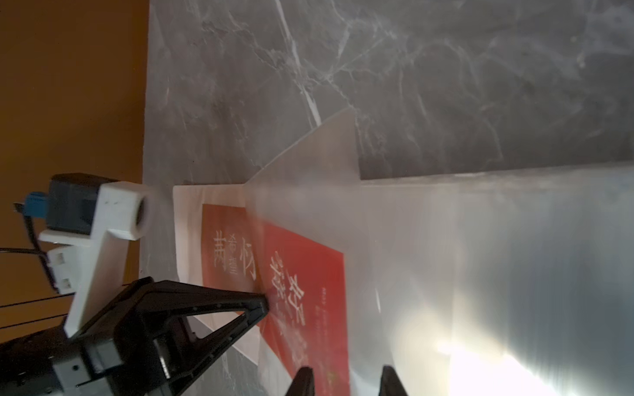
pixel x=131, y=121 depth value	20.8 in
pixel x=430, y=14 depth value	5.4 in
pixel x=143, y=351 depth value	7.7 in
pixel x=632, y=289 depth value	3.2 in
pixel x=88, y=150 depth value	19.9 in
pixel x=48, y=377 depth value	7.2 in
